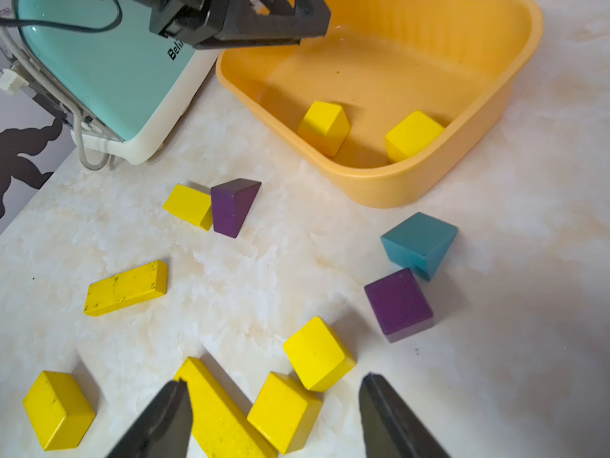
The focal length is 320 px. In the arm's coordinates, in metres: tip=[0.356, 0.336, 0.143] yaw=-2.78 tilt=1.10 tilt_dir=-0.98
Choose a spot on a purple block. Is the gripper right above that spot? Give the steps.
Purple block: at (403, 312)
Spot straight below the gripper: (360, 421)
Error right in the picture ≈ 0.038 m
Error up in the picture ≈ 0.049 m
Picture right, in the arm's axes = (cos(yaw), sin(yaw)) = (cos(-2.78), sin(-2.78)) = (-0.935, -0.354)
Picture up, in the arm's axes = (-sin(yaw), cos(yaw)) = (0.354, -0.935)
Move = error right × picture right + error up × picture up = 0.038 × (-0.935, -0.354) + 0.049 × (0.354, -0.935) = (-0.018, -0.059) m
Goal = tip + move = (0.356, 0.336) + (-0.018, -0.059) = (0.338, 0.277) m
Distance to move = √((-0.018)² + (-0.059)²) = 0.062 m
Lined up (within 0.02 m)? 0.062 ≥ 0.02, so no
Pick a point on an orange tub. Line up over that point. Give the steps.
Orange tub: at (428, 43)
Spot straight below the gripper: (360, 421)
Error right in the picture ≈ 0.103 m
Error up in the picture ≈ 0.260 m
Picture right, in the arm's axes = (cos(yaw), sin(yaw)) = (cos(-2.78), sin(-2.78)) = (-0.935, -0.354)
Picture up, in the arm's axes = (-sin(yaw), cos(yaw)) = (0.354, -0.935)
Move = error right × picture right + error up × picture up = 0.103 × (-0.935, -0.354) + 0.260 × (0.354, -0.935) = (-0.004, -0.280) m
Goal = tip + move = (0.356, 0.336) + (-0.004, -0.280) = (0.352, 0.056) m
Distance to move = √((-0.004)² + (-0.280)²) = 0.280 m
Lined up before moving (within 0.02 m)? 0.280 ≥ 0.02, so no
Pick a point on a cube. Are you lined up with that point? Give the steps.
Cube: at (61, 412)
Spot straight below the gripper: (360, 421)
Error right in the picture ≈ -0.233 m
Error up in the picture ≈ 0.007 m
Picture right, in the arm's axes = (cos(yaw), sin(yaw)) = (cos(-2.78), sin(-2.78)) = (-0.935, -0.354)
Picture up, in the arm's axes = (-sin(yaw), cos(yaw)) = (0.354, -0.935)
Move = error right × picture right + error up × picture up = -0.233 × (-0.935, -0.354) + 0.007 × (0.354, -0.935) = (0.220, 0.076) m
Goal = tip + move = (0.356, 0.336) + (0.220, 0.076) = (0.576, 0.412) m
Distance to move = √(0.220² + 0.076²) = 0.233 m
Lined up (within 0.02 m)? 0.233 ≥ 0.02, so no
